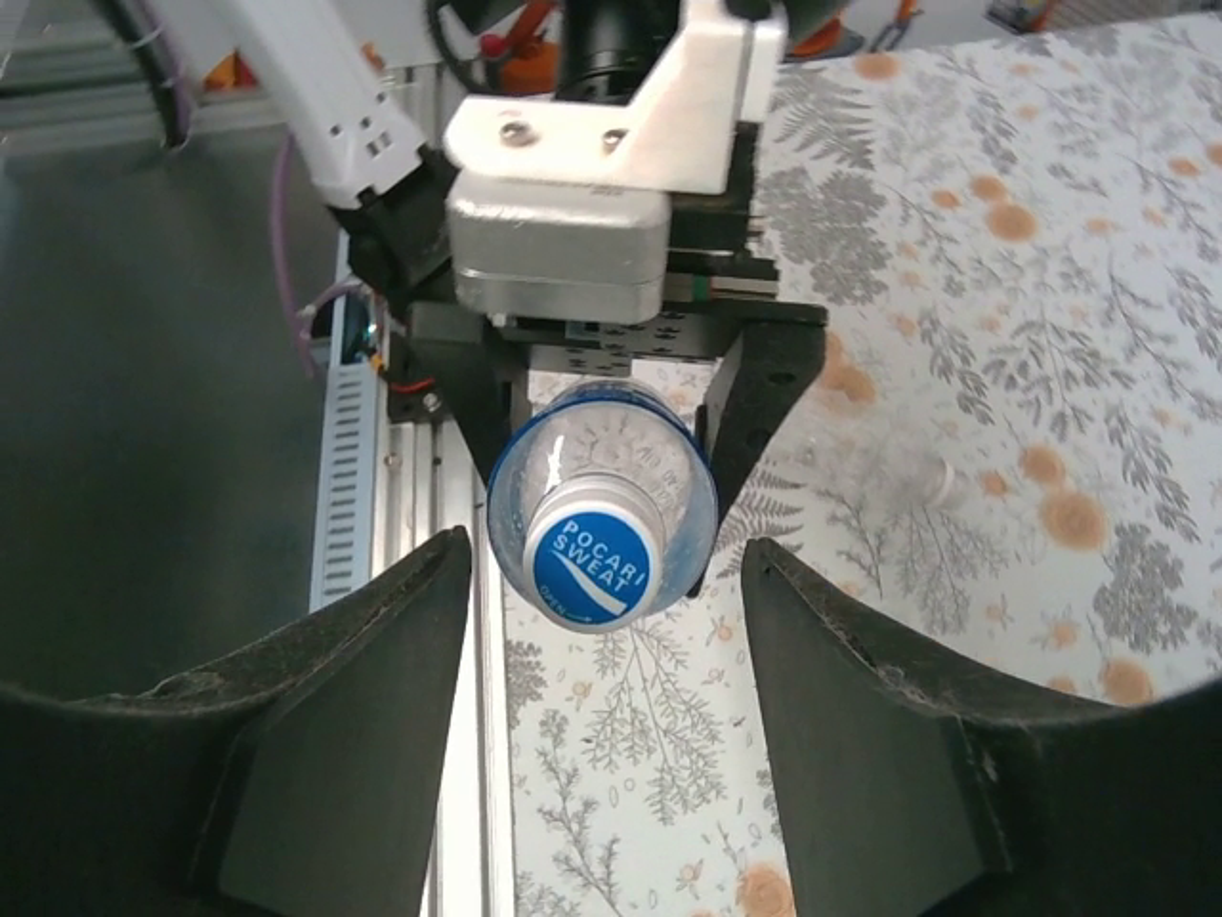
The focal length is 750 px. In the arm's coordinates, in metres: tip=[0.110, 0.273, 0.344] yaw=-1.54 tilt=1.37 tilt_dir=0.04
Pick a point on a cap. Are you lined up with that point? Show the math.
Cap: pixel (596, 533)
Going straight down, the gripper lands at: (607, 561)
Gap right in the picture ≈ -0.003 m
Gap up in the picture ≈ 0.006 m
Picture right, in the arm's axes = (cos(yaw), sin(yaw)) = (cos(-1.54), sin(-1.54)) = (0.031, -1.000)
Picture up, in the arm's axes = (-sin(yaw), cos(yaw)) = (1.000, 0.031)
Move = gap right · picture right + gap up · picture up = -0.003 · (0.031, -1.000) + 0.006 · (1.000, 0.031) = (0.006, 0.003) m
Goal = tip + move = (0.110, 0.273) + (0.006, 0.003) = (0.116, 0.276) m
Distance to move = √(0.006² + 0.003²) = 0.007 m
Lined up (within 0.02 m)? 0.007 < 0.02, so yes
